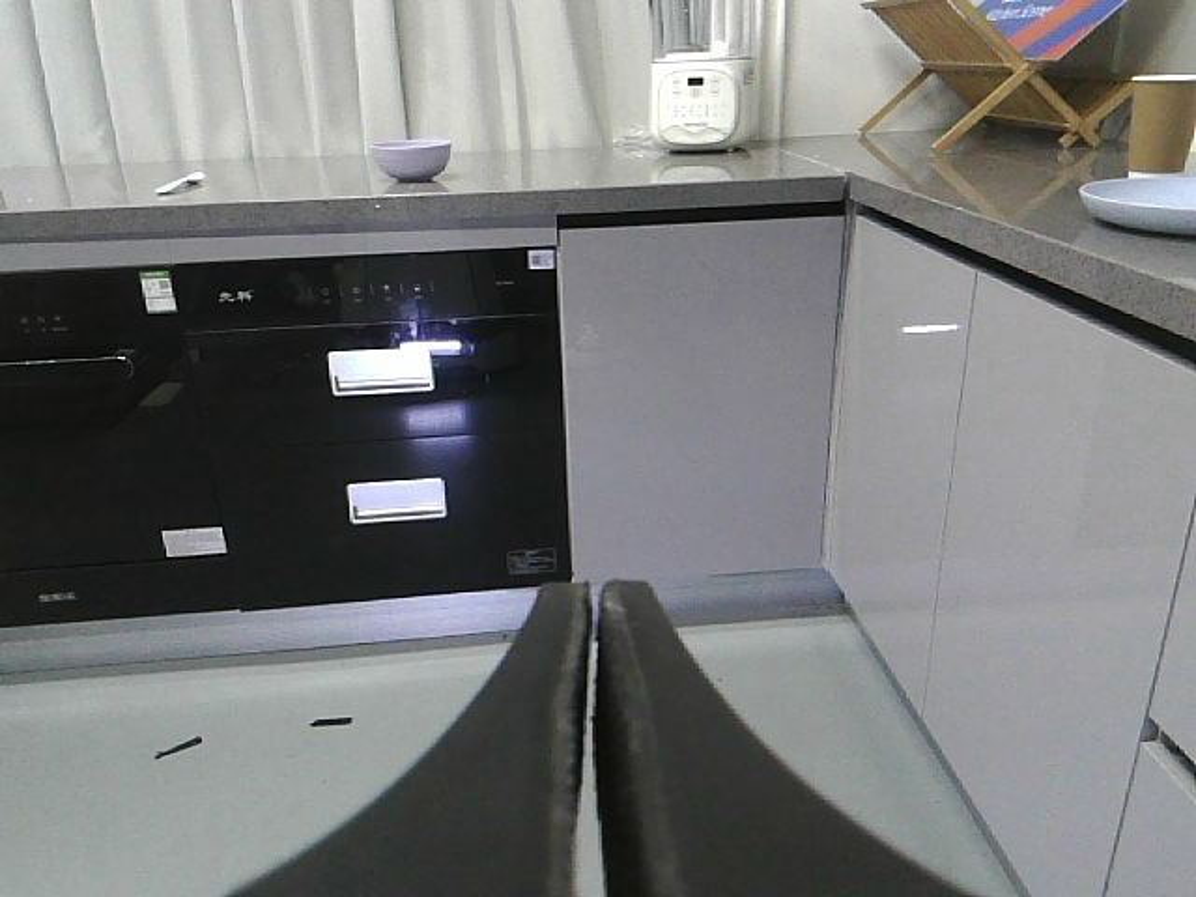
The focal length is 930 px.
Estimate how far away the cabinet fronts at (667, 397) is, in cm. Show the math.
Actual span ≈ 45.0 cm
Edge pixels: (565, 397), (830, 397)
Span in pixels = 830 - 565 = 265 px
Distance = focal length * actual span / span in pixels = 930 * 45.0 / 265 = 157.9 cm
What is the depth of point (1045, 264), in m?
0.921
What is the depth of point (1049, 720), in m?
0.971
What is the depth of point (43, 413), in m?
1.485
